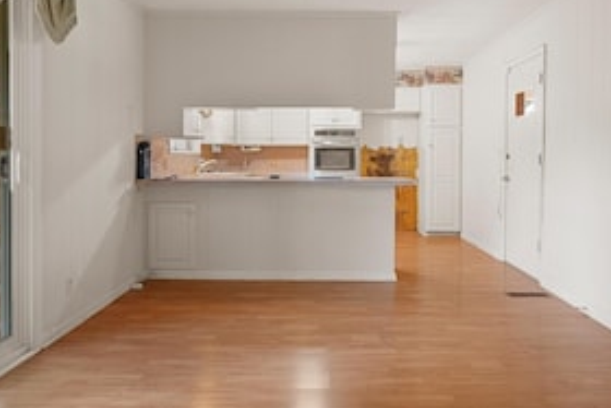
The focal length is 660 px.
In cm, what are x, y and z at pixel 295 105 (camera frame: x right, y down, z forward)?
(-9, -105, 694)

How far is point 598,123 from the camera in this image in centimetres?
517

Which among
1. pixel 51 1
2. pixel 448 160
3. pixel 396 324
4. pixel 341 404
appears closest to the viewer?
pixel 341 404

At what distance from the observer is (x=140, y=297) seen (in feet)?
19.9

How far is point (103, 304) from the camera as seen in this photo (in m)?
5.73

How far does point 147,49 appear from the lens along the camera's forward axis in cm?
699

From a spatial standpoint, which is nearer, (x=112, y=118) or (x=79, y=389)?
(x=79, y=389)

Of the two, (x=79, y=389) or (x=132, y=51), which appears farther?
(x=132, y=51)

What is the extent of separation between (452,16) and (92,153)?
3.97m

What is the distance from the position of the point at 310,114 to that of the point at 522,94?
94.3 inches

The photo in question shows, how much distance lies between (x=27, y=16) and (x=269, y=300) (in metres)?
3.04

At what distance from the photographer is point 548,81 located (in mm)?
6415

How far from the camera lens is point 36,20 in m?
4.30

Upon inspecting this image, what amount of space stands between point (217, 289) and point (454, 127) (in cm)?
553

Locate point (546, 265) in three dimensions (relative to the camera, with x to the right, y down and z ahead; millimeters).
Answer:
(2374, 585, 6485)

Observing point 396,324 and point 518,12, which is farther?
point 518,12

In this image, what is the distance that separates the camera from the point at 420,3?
251 inches

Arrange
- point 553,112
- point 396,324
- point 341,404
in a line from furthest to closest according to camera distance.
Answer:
point 553,112 → point 396,324 → point 341,404

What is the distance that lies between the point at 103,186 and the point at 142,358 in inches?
77.1

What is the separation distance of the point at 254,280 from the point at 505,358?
3229 millimetres

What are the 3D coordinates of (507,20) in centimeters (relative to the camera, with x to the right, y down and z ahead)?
(225, -204, 716)

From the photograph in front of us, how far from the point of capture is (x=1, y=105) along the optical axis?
4.22m

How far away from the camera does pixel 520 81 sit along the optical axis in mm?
7403
